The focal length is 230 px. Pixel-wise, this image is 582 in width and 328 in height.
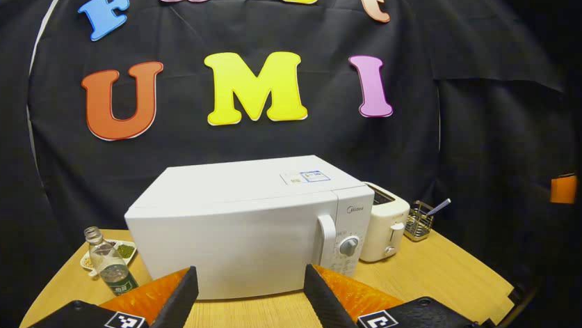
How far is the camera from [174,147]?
2.068 ft

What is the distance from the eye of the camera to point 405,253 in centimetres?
48.5

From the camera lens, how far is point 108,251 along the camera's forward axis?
23.4 centimetres

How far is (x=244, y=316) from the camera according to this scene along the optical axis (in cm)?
29.9

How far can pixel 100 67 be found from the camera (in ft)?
1.572

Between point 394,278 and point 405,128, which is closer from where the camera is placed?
point 394,278

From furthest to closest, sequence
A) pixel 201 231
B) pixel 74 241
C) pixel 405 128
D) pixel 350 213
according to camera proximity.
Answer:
pixel 405 128 → pixel 74 241 → pixel 350 213 → pixel 201 231

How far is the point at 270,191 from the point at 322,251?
135mm

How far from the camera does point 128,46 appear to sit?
1.668 feet

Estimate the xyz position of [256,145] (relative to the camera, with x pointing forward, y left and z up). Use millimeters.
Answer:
(728, 112, 71)

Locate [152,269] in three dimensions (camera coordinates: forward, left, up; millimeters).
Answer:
(274, 221, -199)

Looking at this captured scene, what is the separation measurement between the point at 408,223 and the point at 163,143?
0.808m

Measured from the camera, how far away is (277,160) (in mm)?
549

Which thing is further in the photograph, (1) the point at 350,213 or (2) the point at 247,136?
(2) the point at 247,136

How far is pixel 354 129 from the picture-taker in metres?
0.808

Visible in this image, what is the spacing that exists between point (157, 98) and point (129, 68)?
175 mm

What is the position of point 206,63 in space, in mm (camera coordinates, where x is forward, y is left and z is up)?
(629, 266, 387)

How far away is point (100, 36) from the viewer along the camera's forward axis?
443 millimetres

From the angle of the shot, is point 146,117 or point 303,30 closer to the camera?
point 146,117

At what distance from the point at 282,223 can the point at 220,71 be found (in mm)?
605

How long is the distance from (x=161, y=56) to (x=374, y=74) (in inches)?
31.22

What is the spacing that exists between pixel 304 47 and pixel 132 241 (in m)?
0.949

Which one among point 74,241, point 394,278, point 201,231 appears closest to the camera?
point 201,231
